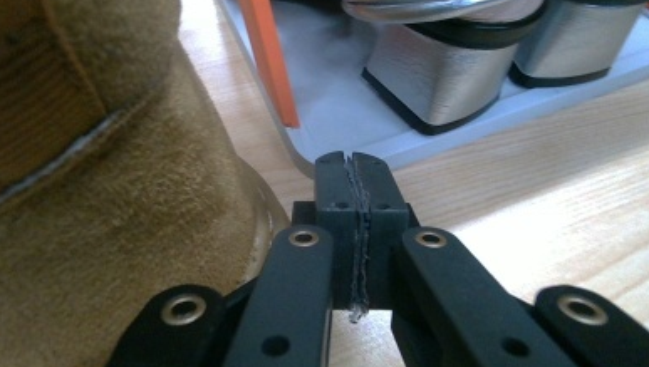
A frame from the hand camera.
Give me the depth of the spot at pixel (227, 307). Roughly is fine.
6 cm
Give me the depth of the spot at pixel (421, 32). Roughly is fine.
14 cm
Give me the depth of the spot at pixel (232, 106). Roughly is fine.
18 cm
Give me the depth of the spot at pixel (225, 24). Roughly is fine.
22 cm
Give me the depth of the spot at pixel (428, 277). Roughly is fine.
6 cm
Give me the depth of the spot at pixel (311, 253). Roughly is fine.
7 cm
